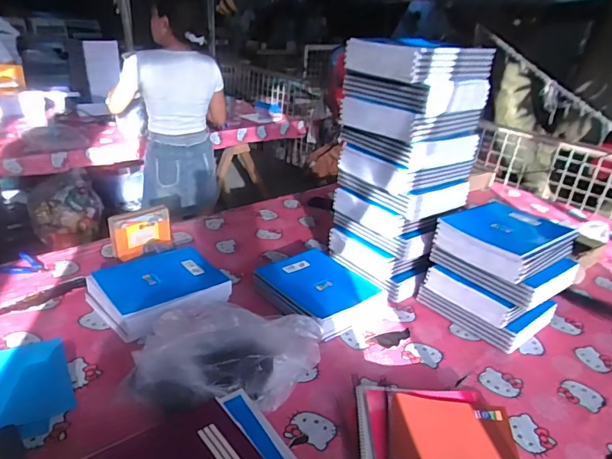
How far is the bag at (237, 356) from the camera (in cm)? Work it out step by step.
Opposite edges: (137, 356), (319, 361)
Physical size ≈ 33.4 cm
Apparent size = √((319 − 137)² + (361 − 356)²) = 182 px
Focal length ≈ 460 px
Distance = focal length × physical size ÷ apparent size = 460 × 33.4 ÷ 182 = 84.4 cm
